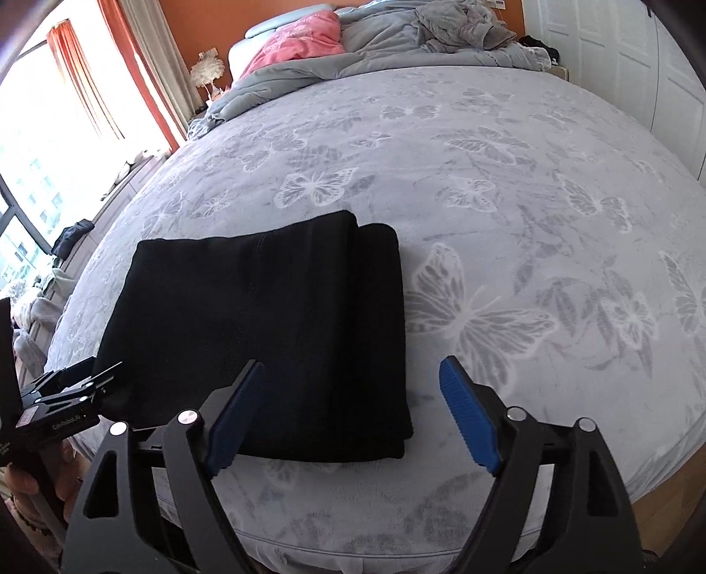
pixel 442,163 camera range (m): 0.305
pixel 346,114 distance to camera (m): 0.505
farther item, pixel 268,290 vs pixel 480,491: pixel 268,290
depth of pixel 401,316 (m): 0.163
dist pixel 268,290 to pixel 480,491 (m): 0.189
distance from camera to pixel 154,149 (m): 1.403
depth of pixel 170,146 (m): 1.452
